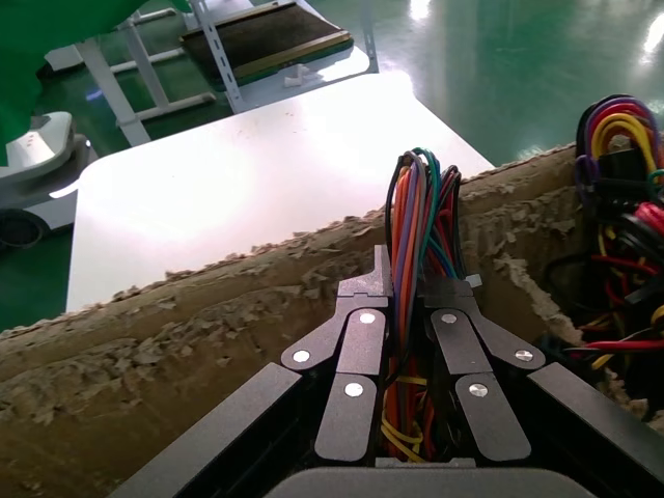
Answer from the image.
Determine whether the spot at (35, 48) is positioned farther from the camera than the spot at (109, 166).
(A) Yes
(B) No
(A) Yes
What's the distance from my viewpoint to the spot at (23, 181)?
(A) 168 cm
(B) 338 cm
(A) 168 cm
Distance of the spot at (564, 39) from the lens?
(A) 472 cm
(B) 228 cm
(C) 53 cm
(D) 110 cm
(B) 228 cm
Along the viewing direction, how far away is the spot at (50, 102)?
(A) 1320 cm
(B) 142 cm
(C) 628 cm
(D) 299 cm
(D) 299 cm
